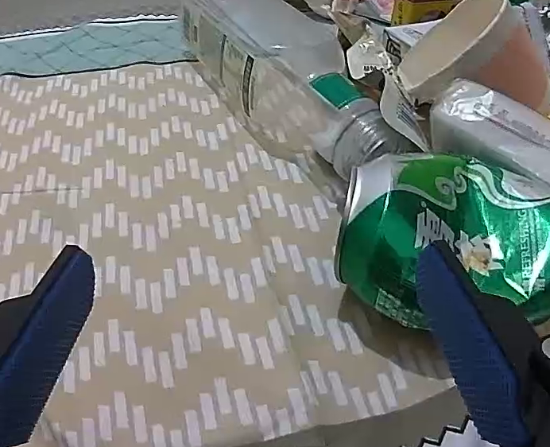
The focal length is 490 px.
point column 354, row 219 depth (inches) = 7.4
which farther point column 106, row 246 or point column 487, row 413 = point column 106, row 246
point column 338, row 278 z-depth (inches) = 8.1
nearer to lens (point column 429, row 420 / point column 0, row 364) = point column 0, row 364
